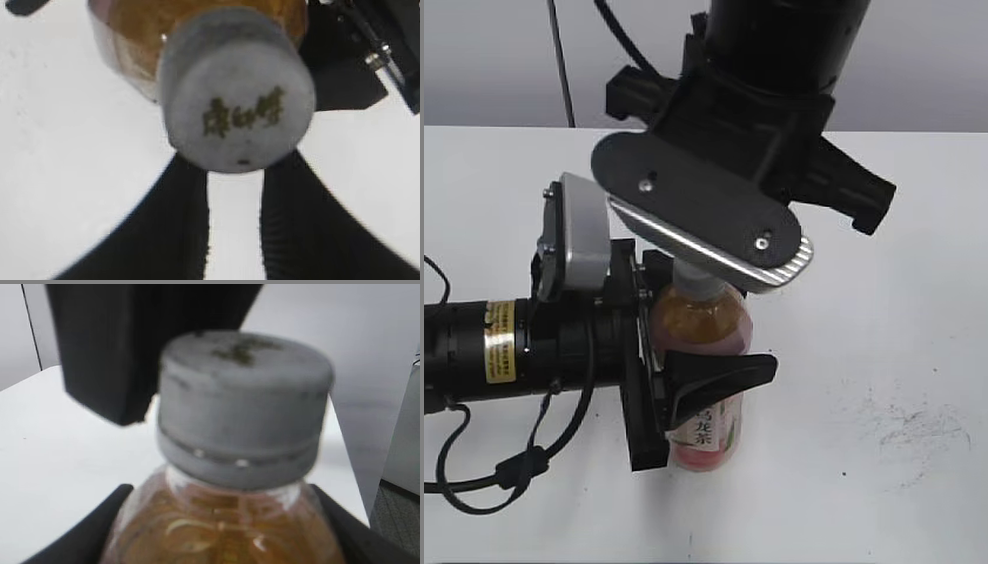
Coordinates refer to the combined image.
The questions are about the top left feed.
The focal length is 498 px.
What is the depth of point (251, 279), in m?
0.435
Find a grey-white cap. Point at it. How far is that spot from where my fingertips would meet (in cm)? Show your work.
Where the fingertips would meet: at (238, 173), depth ≈ 12.1 cm
Grey-white cap: at (236, 103), depth ≈ 8.9 cm
Forward = object depth − fingertip depth = 8.9 − 12.1 = -3.2 cm
Right of the fingertips ≈ 0.0 cm
Down from the fingertips ≈ -1.9 cm
Total distance = √(forward² + right² + down²) = √((-3.2)² + 0.0² + (-1.9)²) = 3.7 cm
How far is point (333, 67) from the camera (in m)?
0.161
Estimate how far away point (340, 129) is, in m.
0.379
